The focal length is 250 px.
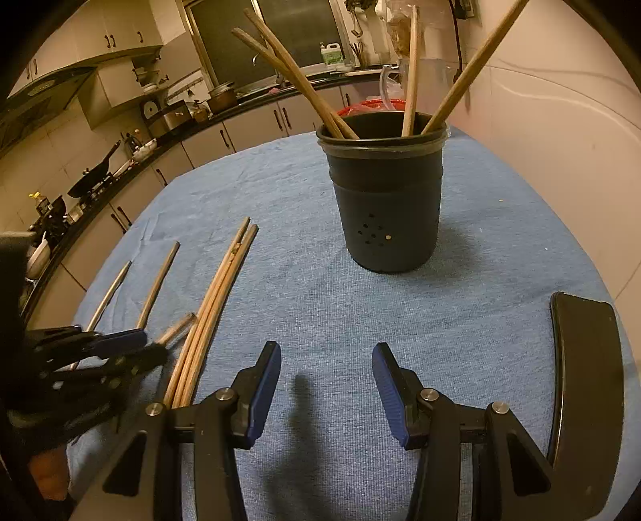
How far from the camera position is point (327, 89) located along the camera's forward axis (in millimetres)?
1038

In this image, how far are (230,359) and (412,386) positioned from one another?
12.2 centimetres

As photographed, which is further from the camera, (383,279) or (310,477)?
(383,279)

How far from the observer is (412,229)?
0.14m

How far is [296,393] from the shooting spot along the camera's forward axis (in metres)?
0.13

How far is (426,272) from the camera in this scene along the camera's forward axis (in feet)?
0.54

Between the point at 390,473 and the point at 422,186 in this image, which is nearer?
the point at 390,473

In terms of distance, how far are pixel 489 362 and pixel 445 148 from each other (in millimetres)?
318

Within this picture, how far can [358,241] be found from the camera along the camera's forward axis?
163 millimetres

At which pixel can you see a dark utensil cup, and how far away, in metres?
(387, 196), 0.126 metres

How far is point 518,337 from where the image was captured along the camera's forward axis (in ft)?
0.37

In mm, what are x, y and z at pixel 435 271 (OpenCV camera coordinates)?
(80, -8, 164)

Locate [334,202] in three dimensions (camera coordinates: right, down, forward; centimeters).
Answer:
(1.1, -8.4, 24.8)

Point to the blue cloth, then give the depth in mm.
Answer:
(321, 305), 168 mm

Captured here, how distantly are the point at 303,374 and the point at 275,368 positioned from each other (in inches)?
1.39

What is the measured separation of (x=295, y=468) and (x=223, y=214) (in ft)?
0.96

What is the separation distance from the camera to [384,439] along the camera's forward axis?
4.05 inches

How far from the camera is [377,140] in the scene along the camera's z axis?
10.1cm

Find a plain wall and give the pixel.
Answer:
(561, 120)

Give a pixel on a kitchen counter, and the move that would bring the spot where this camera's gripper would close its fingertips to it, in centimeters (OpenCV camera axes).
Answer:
(138, 168), offset (-99.7, -65.1, 80.1)
